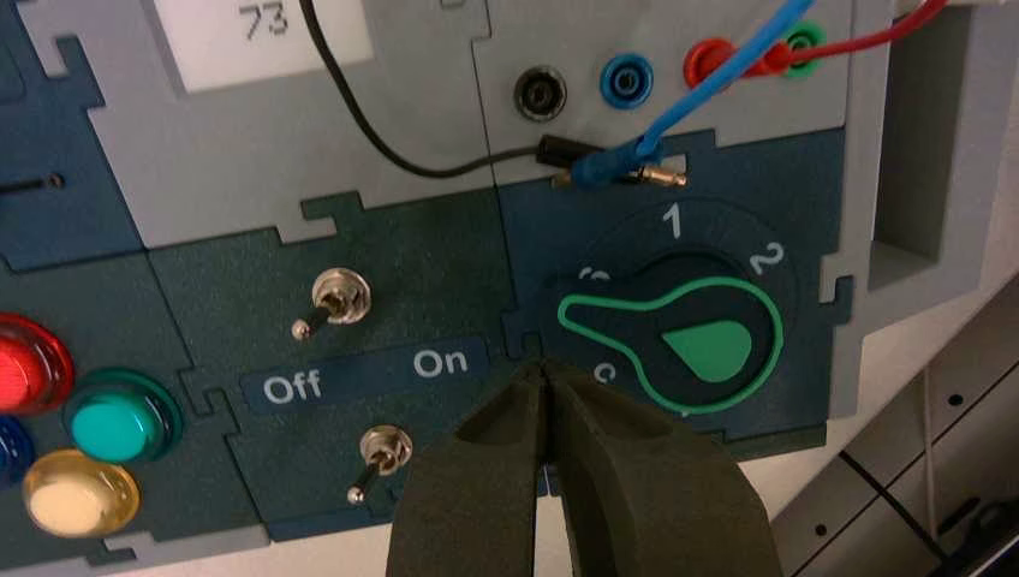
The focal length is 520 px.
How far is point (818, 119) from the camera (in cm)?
14.4
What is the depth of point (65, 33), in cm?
12.6
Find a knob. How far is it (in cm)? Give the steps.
Position in the image: (692, 349)
Opposite edges: (623, 281), (761, 385)
Size in the image = √((761 − 623)² + (385 − 281)²) = 173 px
Actual size ≈ 4.9 cm
Depth = focal length × actual size / size in the image = 520 × 4.9 / 173 = 14.7 cm
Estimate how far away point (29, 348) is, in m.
0.147
